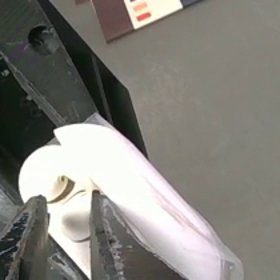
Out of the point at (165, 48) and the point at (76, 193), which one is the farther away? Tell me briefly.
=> The point at (165, 48) is deeper.
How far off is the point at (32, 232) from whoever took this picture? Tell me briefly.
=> Somewhere near 0.110 m.
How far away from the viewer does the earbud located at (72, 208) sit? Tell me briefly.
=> Its depth is about 0.153 m.
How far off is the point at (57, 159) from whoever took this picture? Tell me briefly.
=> I'd estimate 0.154 m.
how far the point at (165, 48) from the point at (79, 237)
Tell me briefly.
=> It's about 0.378 m.
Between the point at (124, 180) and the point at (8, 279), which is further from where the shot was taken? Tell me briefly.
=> The farther one is the point at (124, 180).
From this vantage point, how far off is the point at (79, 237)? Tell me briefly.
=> That's 0.155 m.
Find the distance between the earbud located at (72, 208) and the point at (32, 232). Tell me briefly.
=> They're about 0.043 m apart.
